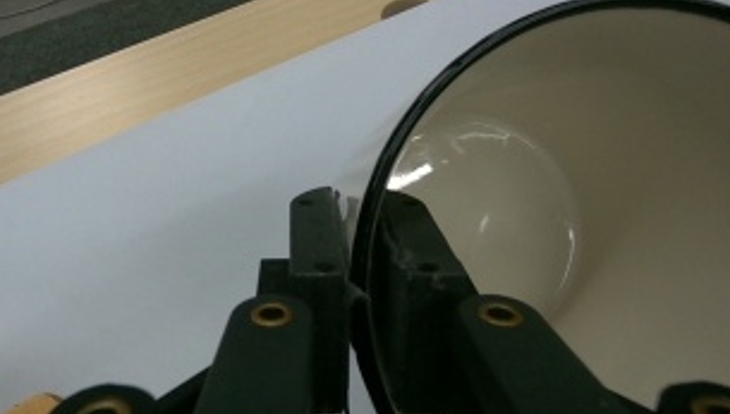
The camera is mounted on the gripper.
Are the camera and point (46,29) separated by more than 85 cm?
Yes
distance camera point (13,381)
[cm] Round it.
21
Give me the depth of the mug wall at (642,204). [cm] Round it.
17
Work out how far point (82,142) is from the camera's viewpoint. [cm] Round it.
31
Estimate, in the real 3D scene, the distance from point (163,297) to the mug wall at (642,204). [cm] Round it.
20
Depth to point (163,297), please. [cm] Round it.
24
